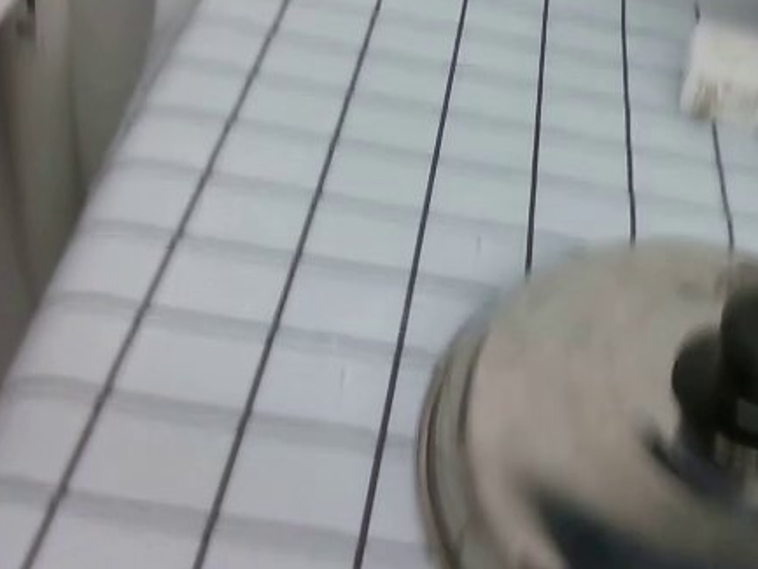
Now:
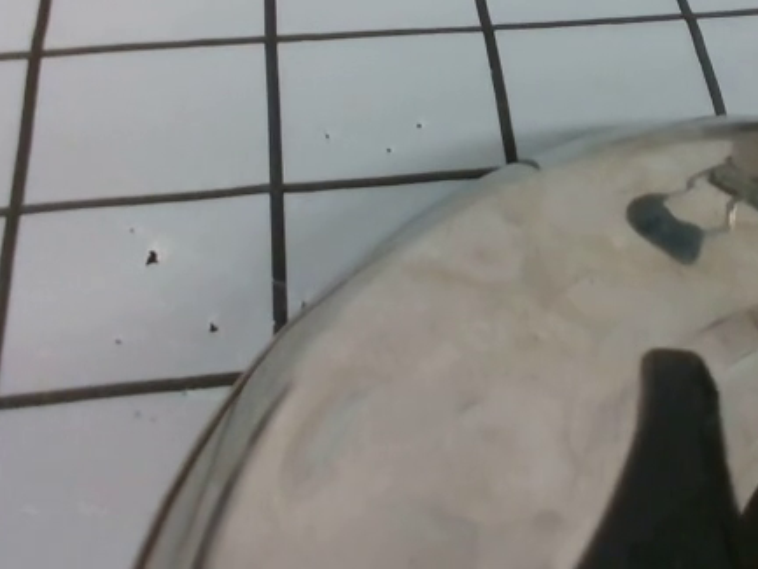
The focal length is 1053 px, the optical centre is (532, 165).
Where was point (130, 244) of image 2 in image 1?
[470, 232]
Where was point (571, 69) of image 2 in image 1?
[666, 218]
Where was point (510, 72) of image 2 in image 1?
[638, 212]
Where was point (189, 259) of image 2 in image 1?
[493, 243]
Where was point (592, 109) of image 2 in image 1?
[673, 235]
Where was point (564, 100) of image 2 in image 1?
[660, 229]
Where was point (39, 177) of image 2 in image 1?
[436, 199]
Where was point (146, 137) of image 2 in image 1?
[479, 196]
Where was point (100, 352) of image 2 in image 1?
[457, 264]
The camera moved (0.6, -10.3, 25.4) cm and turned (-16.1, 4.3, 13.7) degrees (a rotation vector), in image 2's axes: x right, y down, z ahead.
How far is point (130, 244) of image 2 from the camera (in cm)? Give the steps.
In image 1: (470, 232)
Lens distortion: small
Without the rotation = (470, 232) rotated by (16.1, -4.3, -13.7) degrees = (371, -42)
Disparity in y = -42 - 244 = -286 px
Pixels from centre = -42 - 165 = -207 px
Depth = (focal length * move down - pixels from centre * move ahead) / disparity = (1053 * (-10.3) - (-207) * 25.4) / (-286) = (-10845.9 - (-5257.8)) / (-286) = -5588.1 / (-286) = 19.5 cm
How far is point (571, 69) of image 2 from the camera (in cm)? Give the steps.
In image 1: (666, 218)
Lens distortion: small
Without the rotation = (666, 218) rotated by (16.1, -4.3, -13.7) degrees = (562, -104)
Disparity in y = -104 - 69 = -173 px
Pixels from centre = -104 - 165 = -269 px
Depth = (focal length * move down - pixels from centre * move ahead) / disparity = (1053 * (-10.3) - (-269) * 25.4) / (-173) = (-10845.9 - (-6832.6)) / (-173) = -4013.3 / (-173) = 23.2 cm
